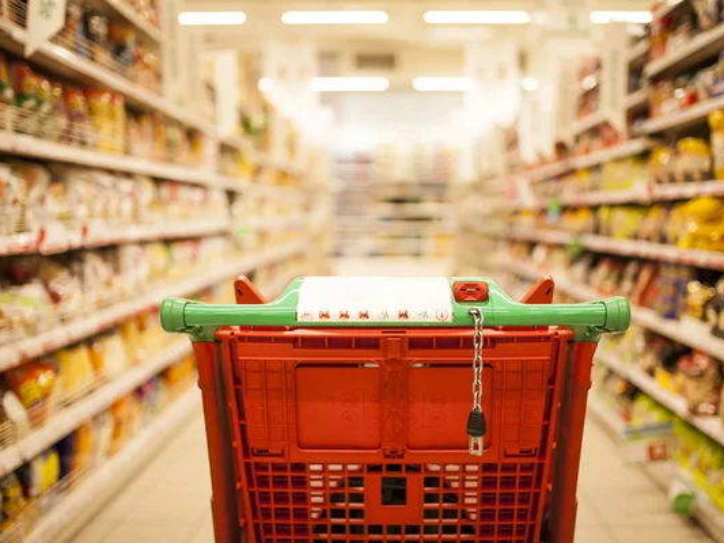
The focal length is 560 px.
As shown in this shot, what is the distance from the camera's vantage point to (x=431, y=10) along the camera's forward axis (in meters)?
7.19

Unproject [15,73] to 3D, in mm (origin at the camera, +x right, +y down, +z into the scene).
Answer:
(-1313, -750, 2150)

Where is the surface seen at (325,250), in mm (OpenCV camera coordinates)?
(-647, -374, 9897)

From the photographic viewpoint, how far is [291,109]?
7.28 m

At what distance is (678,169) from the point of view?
2.67 metres

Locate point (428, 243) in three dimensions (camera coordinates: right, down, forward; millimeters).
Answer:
(1329, -554, 11045)

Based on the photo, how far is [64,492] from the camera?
7.83ft

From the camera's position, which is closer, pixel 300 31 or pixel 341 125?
pixel 300 31

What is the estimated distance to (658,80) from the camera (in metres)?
3.11

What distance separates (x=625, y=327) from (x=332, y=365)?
59 centimetres

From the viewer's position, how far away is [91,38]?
2692 millimetres

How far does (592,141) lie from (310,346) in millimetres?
3571

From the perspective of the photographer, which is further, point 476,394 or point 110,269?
point 110,269

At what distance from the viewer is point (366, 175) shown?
37.1ft

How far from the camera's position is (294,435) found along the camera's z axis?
1.16 metres

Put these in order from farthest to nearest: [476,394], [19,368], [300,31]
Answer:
[300,31] > [19,368] > [476,394]

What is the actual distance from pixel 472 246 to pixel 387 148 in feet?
9.74

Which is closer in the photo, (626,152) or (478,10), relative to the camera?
(626,152)

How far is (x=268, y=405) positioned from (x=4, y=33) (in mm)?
1694

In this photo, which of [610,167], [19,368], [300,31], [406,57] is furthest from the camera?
[406,57]

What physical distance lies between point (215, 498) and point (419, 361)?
56 centimetres

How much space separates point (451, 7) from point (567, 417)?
7.37 meters

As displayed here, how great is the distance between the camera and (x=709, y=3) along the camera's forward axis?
2.41m
